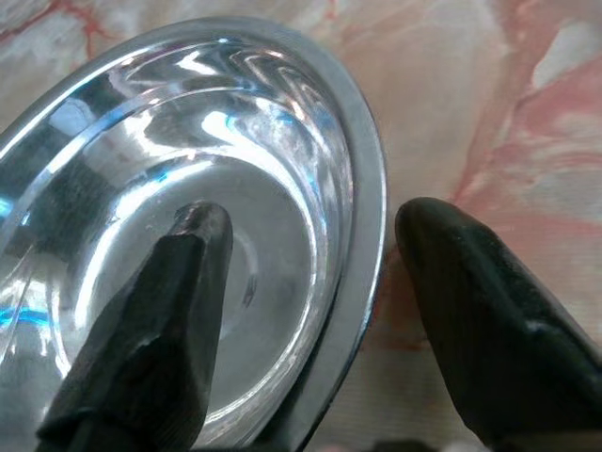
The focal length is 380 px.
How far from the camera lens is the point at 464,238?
70 mm

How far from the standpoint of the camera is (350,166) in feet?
0.28

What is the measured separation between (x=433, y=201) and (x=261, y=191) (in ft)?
0.22

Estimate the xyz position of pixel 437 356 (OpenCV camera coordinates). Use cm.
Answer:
(2.9, 2.8, 7.9)

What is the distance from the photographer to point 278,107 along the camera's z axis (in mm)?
128

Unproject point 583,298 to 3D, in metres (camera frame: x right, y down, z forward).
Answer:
(0.072, 0.020, 0.095)

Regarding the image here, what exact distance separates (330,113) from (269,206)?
4.8cm

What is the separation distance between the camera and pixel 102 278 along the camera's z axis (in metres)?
0.16

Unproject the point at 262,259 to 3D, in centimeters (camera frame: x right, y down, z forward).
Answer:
(-1.3, 1.3, 13.0)

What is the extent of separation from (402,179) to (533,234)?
4.3 centimetres

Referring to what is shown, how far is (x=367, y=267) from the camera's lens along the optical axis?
0.234ft

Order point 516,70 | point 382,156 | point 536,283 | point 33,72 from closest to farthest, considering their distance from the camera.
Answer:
point 536,283
point 382,156
point 516,70
point 33,72

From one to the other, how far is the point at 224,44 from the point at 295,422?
0.11 metres

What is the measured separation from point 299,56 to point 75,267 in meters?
0.12

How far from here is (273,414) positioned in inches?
2.72

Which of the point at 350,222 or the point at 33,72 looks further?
the point at 33,72

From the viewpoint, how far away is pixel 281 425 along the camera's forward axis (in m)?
0.06

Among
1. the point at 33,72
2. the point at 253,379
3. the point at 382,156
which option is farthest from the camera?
the point at 33,72

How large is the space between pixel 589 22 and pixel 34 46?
1.258 ft

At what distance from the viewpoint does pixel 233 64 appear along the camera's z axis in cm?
12.8

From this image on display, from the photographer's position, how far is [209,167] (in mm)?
155

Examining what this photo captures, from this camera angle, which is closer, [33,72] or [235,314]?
[235,314]

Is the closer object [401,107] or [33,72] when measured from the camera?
[401,107]
